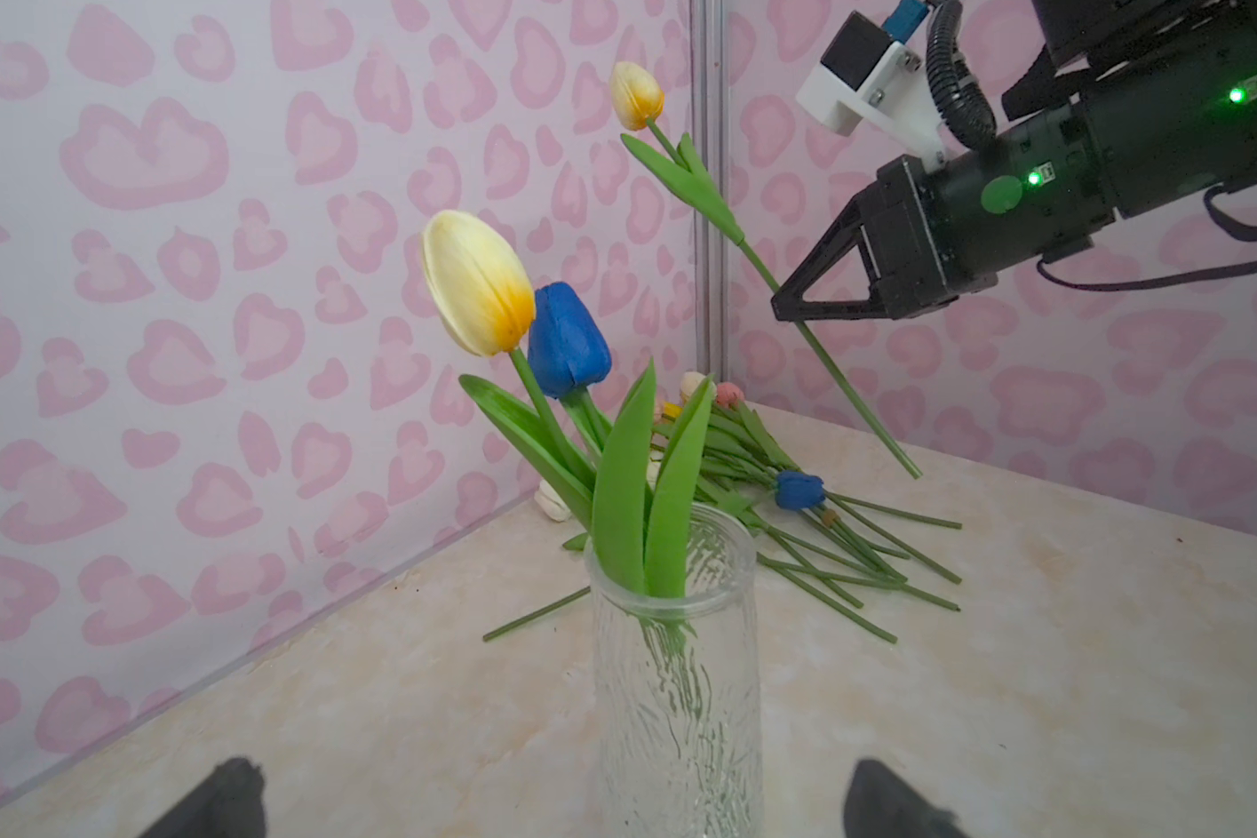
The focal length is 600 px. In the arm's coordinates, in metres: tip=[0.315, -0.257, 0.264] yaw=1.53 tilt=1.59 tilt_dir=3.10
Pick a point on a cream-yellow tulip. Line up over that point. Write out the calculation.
Cream-yellow tulip: pixel (473, 284)
Going straight down, the gripper lands: below the picture
Error right in the picture ≈ -0.013 m
Error up in the picture ≈ 0.126 m
Picture right, in the arm's axes = (cos(yaw), sin(yaw)) = (cos(1.53), sin(1.53)) = (0.041, 0.999)
Picture up, in the arm's axes = (-sin(yaw), cos(yaw)) = (-0.999, 0.041)
Move = error right × picture right + error up × picture up = -0.013 × (0.041, 0.999) + 0.126 × (-0.999, 0.041) = (-0.126, -0.008) m
New position = tip + move = (0.315, -0.257) + (-0.126, -0.008) = (0.189, -0.265) m
Length of the move = √((-0.126)² + (-0.008)²) = 0.126 m
Lined up already (within 0.02 m)? 0.126 ≥ 0.02, so no
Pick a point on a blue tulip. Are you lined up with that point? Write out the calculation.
Blue tulip: pixel (569, 339)
Going straight down, the gripper lands: below the picture
Error right in the picture ≈ 0.015 m
Error up in the picture ≈ 0.157 m
Picture right, in the arm's axes = (cos(yaw), sin(yaw)) = (cos(1.53), sin(1.53)) = (0.041, 0.999)
Picture up, in the arm's axes = (-sin(yaw), cos(yaw)) = (-0.999, 0.041)
Move = error right × picture right + error up × picture up = 0.015 × (0.041, 0.999) + 0.157 × (-0.999, 0.041) = (-0.156, 0.021) m
New position = tip + move = (0.315, -0.257) + (-0.156, 0.021) = (0.159, -0.236) m
Length of the move = √((-0.156)² + 0.021²) = 0.157 m
Lined up (within 0.02 m)? 0.157 ≥ 0.02, so no
